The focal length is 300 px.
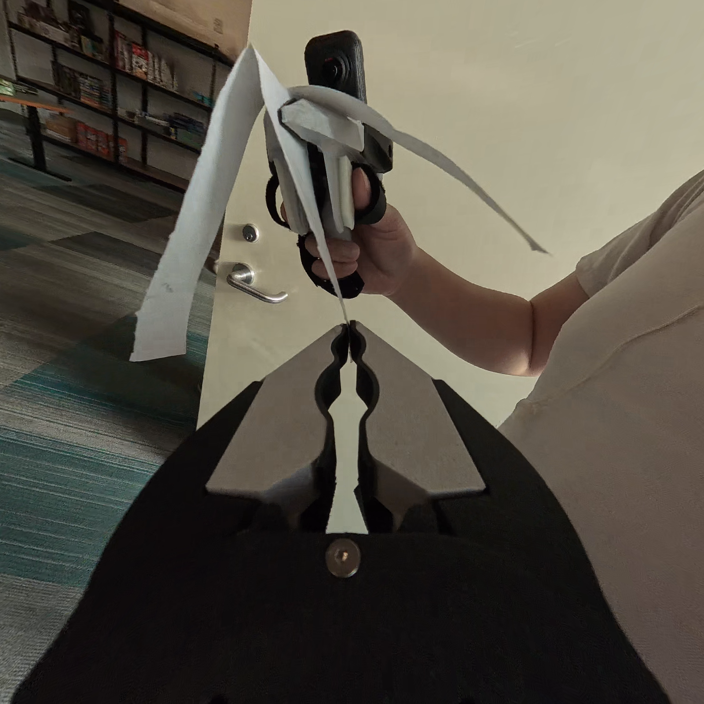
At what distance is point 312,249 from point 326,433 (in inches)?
7.65

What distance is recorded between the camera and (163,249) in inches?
106.76

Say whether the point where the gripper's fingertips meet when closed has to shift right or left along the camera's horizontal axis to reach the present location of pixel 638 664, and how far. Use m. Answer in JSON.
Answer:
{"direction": "right", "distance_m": 0.042}

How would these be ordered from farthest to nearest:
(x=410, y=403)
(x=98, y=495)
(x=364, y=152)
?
(x=98, y=495), (x=364, y=152), (x=410, y=403)

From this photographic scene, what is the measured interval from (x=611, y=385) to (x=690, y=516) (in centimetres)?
7.7

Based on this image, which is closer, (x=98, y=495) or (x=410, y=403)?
(x=410, y=403)

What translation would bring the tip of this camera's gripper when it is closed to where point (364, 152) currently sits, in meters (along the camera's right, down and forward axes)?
(0.008, -0.107, 0.026)

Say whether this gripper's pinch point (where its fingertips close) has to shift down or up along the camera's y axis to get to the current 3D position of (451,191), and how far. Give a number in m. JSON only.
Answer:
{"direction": "up", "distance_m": 0.272}

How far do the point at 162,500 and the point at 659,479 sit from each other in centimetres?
22.0

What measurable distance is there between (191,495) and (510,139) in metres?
0.63

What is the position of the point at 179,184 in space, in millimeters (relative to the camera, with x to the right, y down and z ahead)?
(-2590, -2512, 4443)

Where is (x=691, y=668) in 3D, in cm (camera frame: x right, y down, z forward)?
(12.5, 11.7, 10.9)

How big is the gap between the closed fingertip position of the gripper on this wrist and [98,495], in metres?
1.32

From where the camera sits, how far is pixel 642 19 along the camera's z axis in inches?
15.45

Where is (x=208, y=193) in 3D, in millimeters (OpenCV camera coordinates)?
(-64, -71, 133)

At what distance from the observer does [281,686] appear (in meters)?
0.04

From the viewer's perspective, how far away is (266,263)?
26.70 inches

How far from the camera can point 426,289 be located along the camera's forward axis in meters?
0.32

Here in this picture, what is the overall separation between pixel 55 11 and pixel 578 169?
6.85 meters

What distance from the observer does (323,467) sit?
0.236 ft

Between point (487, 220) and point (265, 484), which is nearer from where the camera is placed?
point (265, 484)

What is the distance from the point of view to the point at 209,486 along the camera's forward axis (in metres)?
0.07

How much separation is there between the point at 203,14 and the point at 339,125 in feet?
19.59

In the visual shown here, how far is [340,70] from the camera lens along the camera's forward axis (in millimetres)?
227

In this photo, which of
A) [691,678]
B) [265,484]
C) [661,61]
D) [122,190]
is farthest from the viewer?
[122,190]

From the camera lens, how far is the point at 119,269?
2.19 m

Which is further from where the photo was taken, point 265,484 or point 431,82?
point 431,82
